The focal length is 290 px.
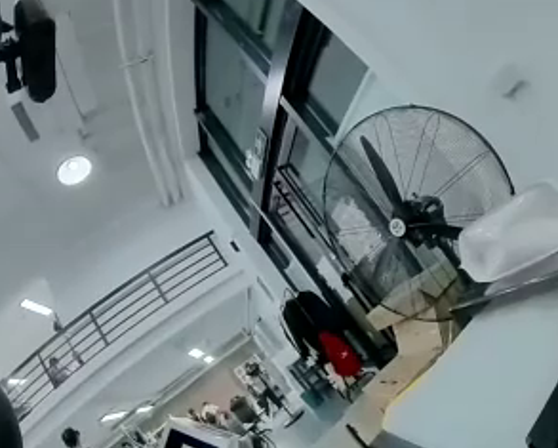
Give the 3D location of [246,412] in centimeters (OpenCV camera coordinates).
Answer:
(-77.1, 322.8, 453.2)

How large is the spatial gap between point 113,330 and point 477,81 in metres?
6.07

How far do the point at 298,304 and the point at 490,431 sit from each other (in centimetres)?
333.6

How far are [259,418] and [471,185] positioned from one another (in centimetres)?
515.2

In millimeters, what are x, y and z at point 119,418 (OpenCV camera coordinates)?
(-3364, 3350, 4752)

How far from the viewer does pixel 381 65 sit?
46.37 inches

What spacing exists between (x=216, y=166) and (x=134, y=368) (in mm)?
3794

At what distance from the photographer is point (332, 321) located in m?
3.14

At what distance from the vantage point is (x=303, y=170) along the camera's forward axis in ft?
9.37

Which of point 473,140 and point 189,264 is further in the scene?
point 189,264

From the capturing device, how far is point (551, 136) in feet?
2.16

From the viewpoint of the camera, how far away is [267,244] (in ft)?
14.90

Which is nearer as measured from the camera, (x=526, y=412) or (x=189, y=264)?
(x=526, y=412)

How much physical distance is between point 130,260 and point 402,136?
226.83 inches

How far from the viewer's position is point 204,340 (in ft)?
17.45

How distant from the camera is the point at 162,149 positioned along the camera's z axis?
5274 mm

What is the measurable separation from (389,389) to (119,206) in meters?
6.08

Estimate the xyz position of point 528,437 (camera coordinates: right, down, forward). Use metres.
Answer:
(0.174, 0.145, 0.114)

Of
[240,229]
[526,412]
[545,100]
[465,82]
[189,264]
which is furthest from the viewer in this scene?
[189,264]

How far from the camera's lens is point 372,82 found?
5.586 feet

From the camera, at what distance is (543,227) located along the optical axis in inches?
9.24

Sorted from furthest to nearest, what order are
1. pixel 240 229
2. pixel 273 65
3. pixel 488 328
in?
pixel 240 229 → pixel 273 65 → pixel 488 328

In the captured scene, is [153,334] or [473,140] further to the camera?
[153,334]
